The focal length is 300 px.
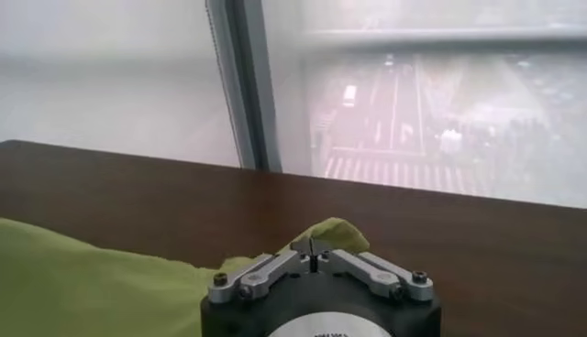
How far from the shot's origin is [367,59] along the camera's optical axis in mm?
526

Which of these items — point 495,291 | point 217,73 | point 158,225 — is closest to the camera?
point 495,291

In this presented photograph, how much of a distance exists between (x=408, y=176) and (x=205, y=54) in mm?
477

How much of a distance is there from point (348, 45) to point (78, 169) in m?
0.55

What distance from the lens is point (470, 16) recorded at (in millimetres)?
453

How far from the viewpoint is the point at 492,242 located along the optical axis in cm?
34.0

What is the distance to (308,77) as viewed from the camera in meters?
0.57

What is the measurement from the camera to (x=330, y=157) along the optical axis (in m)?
0.64

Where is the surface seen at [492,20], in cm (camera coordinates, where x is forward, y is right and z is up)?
(44.8, 29.6, 23.1)

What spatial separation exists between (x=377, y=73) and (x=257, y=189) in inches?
11.61

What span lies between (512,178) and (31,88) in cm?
110.9

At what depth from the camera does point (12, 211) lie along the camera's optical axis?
47.3 cm

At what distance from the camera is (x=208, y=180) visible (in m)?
0.49

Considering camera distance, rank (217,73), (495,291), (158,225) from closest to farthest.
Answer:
(495,291), (158,225), (217,73)

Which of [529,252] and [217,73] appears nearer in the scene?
[529,252]

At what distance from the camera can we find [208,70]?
0.62 metres

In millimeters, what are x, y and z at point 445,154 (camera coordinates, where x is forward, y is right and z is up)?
(572, 284, 38)

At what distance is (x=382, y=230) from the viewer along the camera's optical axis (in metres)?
0.37

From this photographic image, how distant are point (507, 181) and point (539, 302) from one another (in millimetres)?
349

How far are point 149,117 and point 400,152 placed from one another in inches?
22.58

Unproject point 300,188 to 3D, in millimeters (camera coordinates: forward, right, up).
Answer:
(449, 7, -21)

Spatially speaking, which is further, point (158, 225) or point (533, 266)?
point (158, 225)

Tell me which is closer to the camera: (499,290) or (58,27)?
(499,290)
